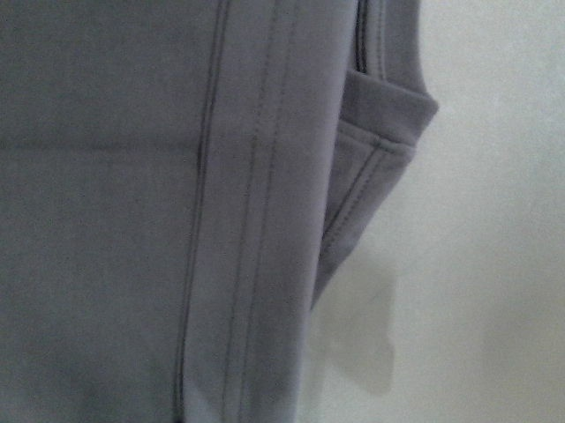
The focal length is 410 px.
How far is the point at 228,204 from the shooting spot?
0.133 m

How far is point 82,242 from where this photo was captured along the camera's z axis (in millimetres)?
127

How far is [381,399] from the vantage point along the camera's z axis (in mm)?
163

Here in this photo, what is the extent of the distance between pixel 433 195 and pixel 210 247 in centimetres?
8.6

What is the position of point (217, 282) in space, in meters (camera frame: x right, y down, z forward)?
(-0.022, 0.024, 0.135)

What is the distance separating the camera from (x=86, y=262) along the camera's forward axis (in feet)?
0.419

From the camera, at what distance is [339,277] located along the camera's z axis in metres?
0.151

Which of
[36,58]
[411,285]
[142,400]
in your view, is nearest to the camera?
[36,58]

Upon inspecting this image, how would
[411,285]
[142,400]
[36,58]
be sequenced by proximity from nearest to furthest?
[36,58]
[142,400]
[411,285]

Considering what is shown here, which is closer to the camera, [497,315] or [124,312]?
[124,312]

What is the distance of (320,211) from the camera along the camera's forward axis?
13.6 centimetres

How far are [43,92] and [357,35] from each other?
0.328 feet

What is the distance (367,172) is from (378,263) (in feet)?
0.117

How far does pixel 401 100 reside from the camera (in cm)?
14.2

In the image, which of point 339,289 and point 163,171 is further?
point 339,289

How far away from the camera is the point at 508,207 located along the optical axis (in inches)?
6.54

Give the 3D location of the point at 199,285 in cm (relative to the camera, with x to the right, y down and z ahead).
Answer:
(-2.8, 2.5, 13.5)

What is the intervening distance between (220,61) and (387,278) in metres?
0.098

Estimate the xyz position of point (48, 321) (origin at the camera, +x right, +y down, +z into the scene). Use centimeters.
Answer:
(-7.3, 3.5, 12.7)

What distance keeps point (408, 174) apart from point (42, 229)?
0.407ft

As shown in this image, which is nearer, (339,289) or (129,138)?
(129,138)

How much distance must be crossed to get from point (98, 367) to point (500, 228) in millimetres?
159

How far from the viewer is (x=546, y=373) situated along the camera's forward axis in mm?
184
